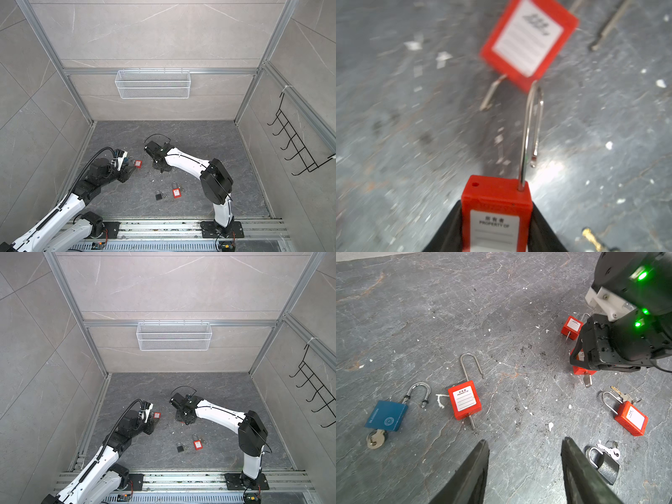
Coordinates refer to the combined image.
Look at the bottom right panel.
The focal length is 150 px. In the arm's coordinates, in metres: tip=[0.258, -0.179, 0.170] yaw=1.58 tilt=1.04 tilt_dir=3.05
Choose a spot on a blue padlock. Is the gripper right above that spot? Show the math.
Blue padlock: pixel (386, 416)
Going straight down, the gripper lands at: (505, 460)
Error right in the picture ≈ -0.167 m
Error up in the picture ≈ 0.050 m
Picture right, in the arm's axes = (cos(yaw), sin(yaw)) = (cos(1.58), sin(1.58)) = (-0.009, 1.000)
Picture up, in the arm's axes = (-sin(yaw), cos(yaw)) = (-1.000, -0.009)
Move = error right × picture right + error up × picture up = -0.167 × (-0.009, 1.000) + 0.050 × (-1.000, -0.009) = (-0.048, -0.167) m
New position = tip + move = (0.258, -0.179) + (-0.048, -0.167) = (0.210, -0.346) m
Distance to move = √((-0.048)² + (-0.167)²) = 0.174 m
Lined up (within 0.02 m)? 0.174 ≥ 0.02, so no
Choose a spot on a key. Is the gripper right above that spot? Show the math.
Key: pixel (588, 379)
Going straight down, the gripper lands at: (505, 460)
Error right in the picture ≈ 0.148 m
Error up in the picture ≈ 0.124 m
Picture right, in the arm's axes = (cos(yaw), sin(yaw)) = (cos(1.58), sin(1.58)) = (-0.009, 1.000)
Picture up, in the arm's axes = (-sin(yaw), cos(yaw)) = (-1.000, -0.009)
Move = error right × picture right + error up × picture up = 0.148 × (-0.009, 1.000) + 0.124 × (-1.000, -0.009) = (-0.125, 0.147) m
New position = tip + move = (0.258, -0.179) + (-0.125, 0.147) = (0.133, -0.032) m
Distance to move = √((-0.125)² + 0.147²) = 0.193 m
Lined up (within 0.02 m)? 0.193 ≥ 0.02, so no
